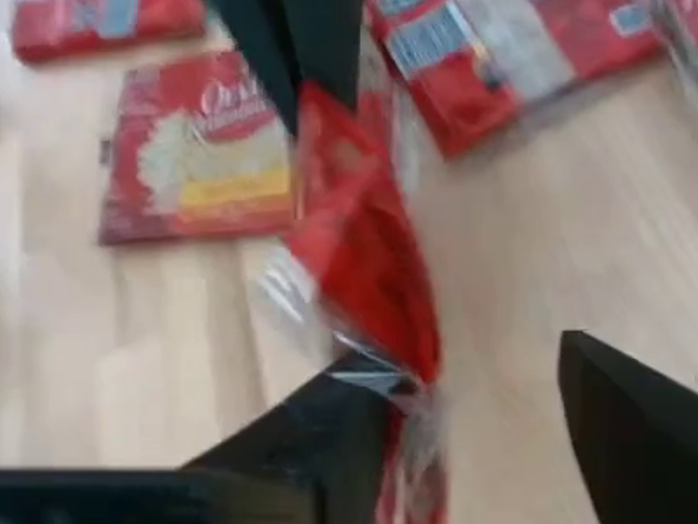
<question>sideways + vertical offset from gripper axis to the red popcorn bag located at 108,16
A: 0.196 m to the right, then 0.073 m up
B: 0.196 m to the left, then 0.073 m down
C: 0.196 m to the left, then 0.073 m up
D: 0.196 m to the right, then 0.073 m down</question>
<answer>C</answer>
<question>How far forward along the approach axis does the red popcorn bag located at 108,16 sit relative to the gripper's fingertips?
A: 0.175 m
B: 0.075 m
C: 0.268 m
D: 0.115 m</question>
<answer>C</answer>
